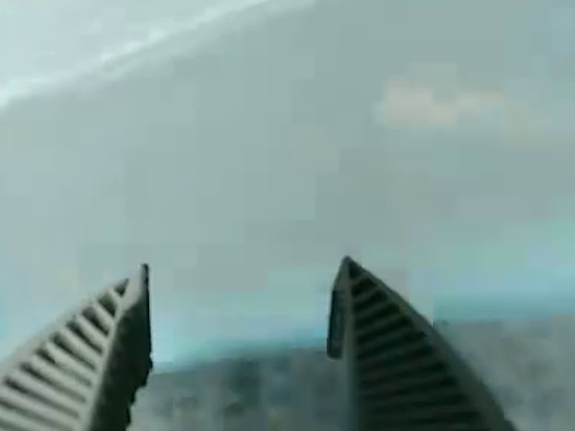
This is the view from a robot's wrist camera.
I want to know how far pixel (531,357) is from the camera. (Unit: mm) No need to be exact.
183
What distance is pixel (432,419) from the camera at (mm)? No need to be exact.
90
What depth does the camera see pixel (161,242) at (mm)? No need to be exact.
177
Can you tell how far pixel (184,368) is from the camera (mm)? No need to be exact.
181
